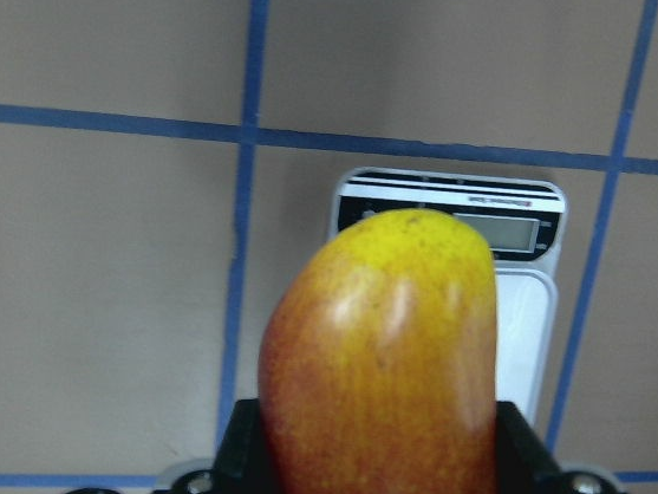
Please determine whether pixel (20, 408) is closer to the camera than pixel (377, 444). (Y/N)

N

Next: pixel (106, 284) or pixel (339, 291), which is closer to the camera?

Pixel (339, 291)

Given 80 cm, is pixel (457, 141) nearer the camera than that? (Y/N)

Y

Checking: how far is pixel (64, 248) from my camera right now?

34.0 cm

